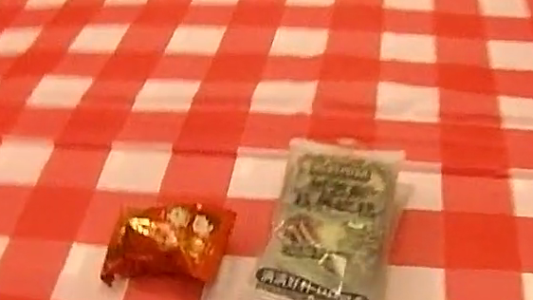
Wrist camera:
### In the camera's view, should the gripper head right or left to get from the flat silver-grey sachet at (326, 252) to the crumpled red-and-gold candy at (170, 242)?
left

### Which side of the flat silver-grey sachet at (326, 252), right or left in the image, would need padding to protect it from a sideways knock against the crumpled red-and-gold candy at (170, 242)?
left

